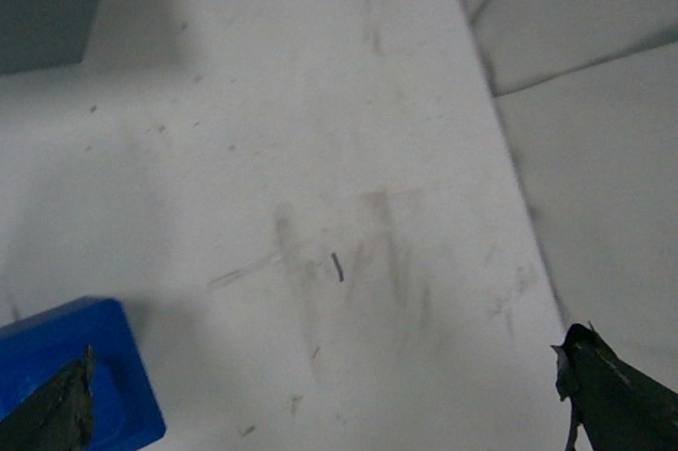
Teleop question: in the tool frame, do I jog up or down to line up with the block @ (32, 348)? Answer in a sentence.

In the gripper's own frame, the vertical direction toward the block @ (32, 348) is down.

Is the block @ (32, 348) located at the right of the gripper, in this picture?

no

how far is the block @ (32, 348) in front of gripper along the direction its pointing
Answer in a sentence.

In the pointing direction, the distance still to close between the jaws and the block @ (32, 348) is 1.8 inches.

